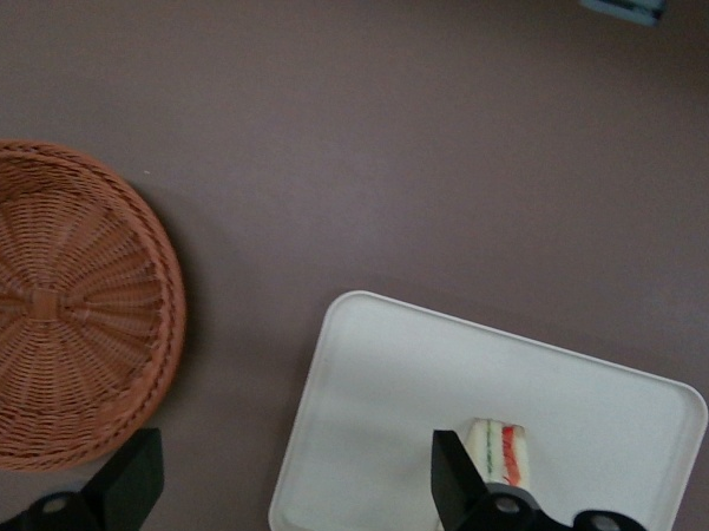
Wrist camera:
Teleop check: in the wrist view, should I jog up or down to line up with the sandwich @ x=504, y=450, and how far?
5.6 inches down
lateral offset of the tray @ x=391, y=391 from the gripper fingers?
2.7 inches to the right
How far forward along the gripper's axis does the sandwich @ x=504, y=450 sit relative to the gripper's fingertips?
about 9.6 inches
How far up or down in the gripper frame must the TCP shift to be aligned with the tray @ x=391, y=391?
3.7 inches down
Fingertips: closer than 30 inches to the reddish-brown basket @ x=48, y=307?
yes
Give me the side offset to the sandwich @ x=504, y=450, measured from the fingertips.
6.8 inches to the right
